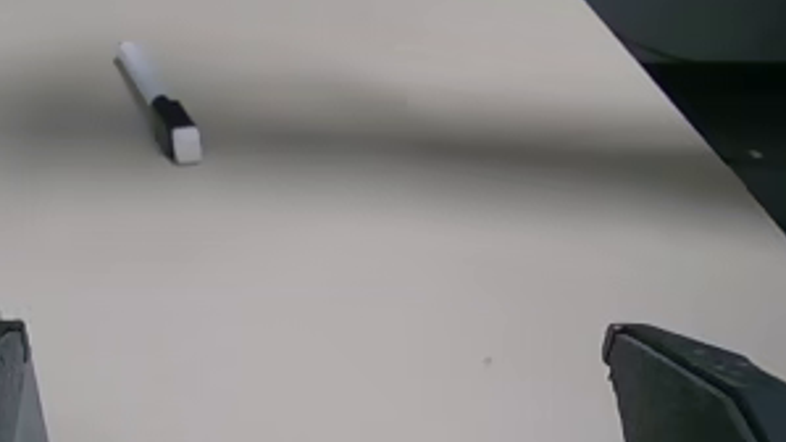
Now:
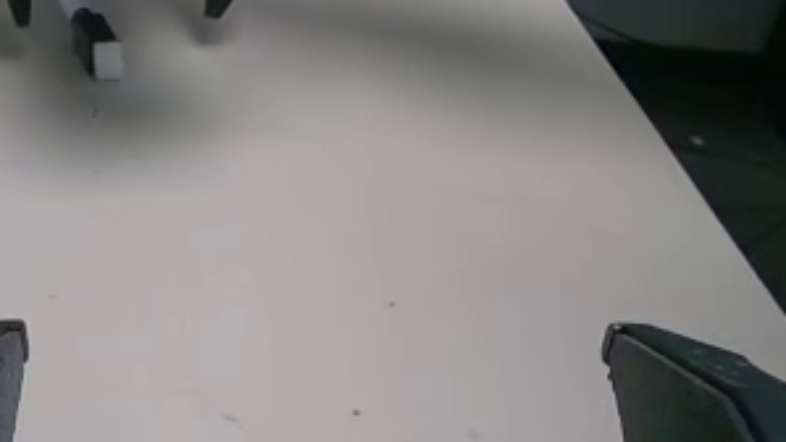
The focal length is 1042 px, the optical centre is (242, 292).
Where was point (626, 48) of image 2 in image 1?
[675, 68]
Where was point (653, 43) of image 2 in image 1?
[701, 61]
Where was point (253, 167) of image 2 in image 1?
[334, 234]
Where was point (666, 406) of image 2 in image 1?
on the gripper
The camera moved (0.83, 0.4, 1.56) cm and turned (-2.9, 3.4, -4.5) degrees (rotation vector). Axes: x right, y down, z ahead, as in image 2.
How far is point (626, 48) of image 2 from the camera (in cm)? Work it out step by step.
Same point in image 1: (675, 68)
Lens distortion: small
With the camera's turn undone = (675, 68) rotated by (2.9, -3.4, 4.5) degrees = (627, 50)
Shift in y = 50 - 48 = 2 px, too small to triangulate
Depth by eye ≈ 234.6 cm
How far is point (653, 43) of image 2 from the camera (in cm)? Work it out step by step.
Same point in image 1: (701, 61)
Lens distortion: small
With the camera's turn undone = (701, 61) rotated by (2.9, -3.4, 4.5) degrees = (652, 46)
Shift in y = 46 - 43 = 3 px, too small to triangulate
Depth by eye ≈ 232.0 cm
